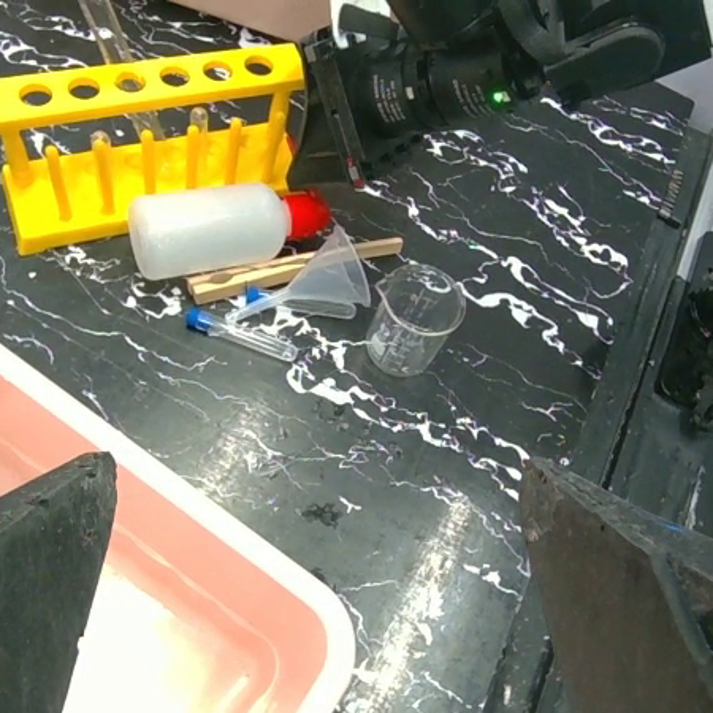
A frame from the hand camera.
Horizontally in the image, which side of the white bottle located at (x=213, y=228) is the gripper on?
Right
Would moving right or moving left take the gripper toward the wooden stick located at (x=213, y=285)?
Left
Would the gripper's fingertips pass the wooden stick located at (x=213, y=285) on a forward move of 0.2 metres?
No
